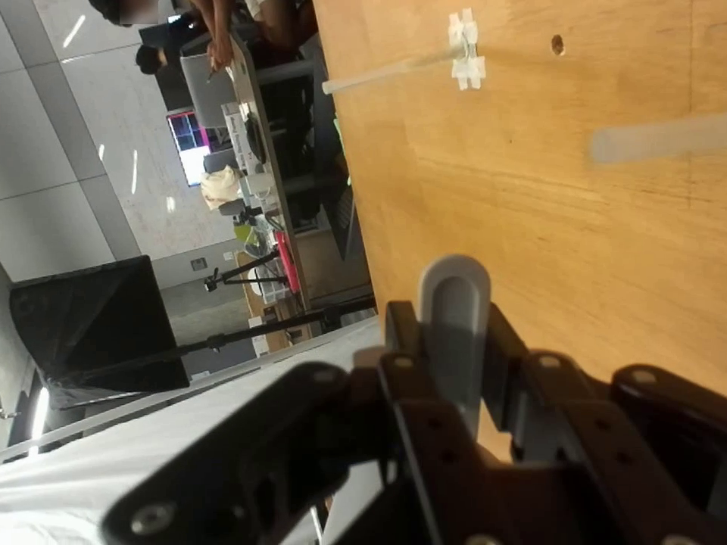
### The handle at (451, 303) — depth?
0.15 meters

### The point at (566, 177) — depth?
0.30 meters

### The point at (126, 131) — depth?
4.57 meters

### The point at (55, 43) — depth?
4.11 meters

### The point at (60, 173) — depth?
4.49 meters

### The point at (97, 355) — depth?
1.30 meters

